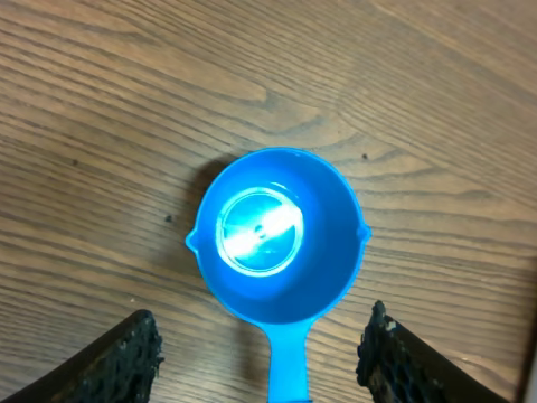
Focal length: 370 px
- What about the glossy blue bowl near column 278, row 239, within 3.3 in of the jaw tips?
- Nope.
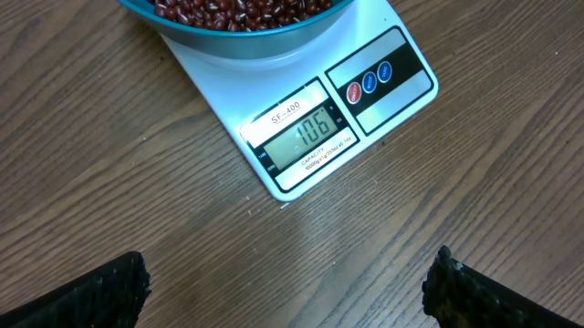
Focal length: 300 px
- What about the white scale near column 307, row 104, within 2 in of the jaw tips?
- Nope.
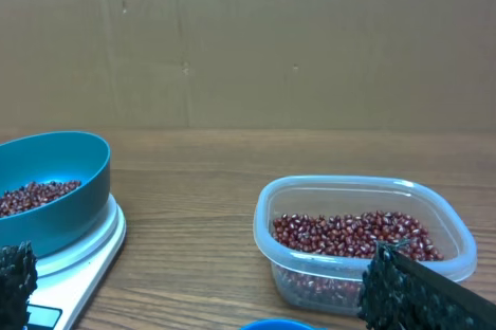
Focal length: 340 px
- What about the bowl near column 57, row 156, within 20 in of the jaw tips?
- Yep.
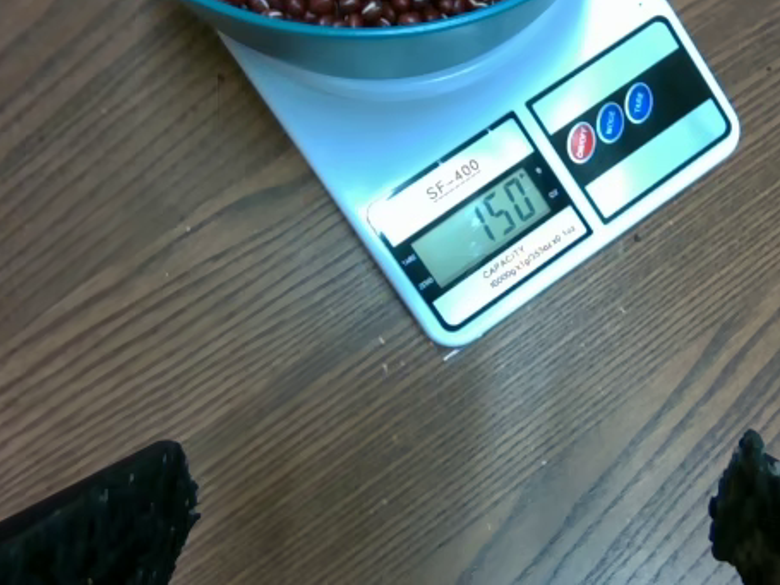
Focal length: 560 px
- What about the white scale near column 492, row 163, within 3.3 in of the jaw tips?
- Nope.
